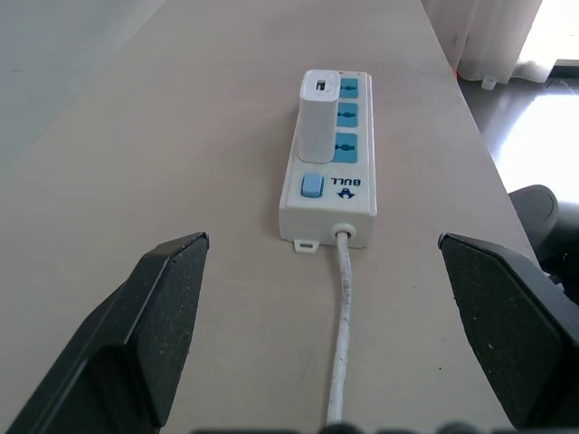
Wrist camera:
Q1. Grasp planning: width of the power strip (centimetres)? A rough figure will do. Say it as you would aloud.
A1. six centimetres

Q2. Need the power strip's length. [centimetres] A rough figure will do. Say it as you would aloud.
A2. eleven centimetres

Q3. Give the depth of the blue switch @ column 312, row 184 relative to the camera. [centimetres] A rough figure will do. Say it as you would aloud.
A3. twenty-two centimetres

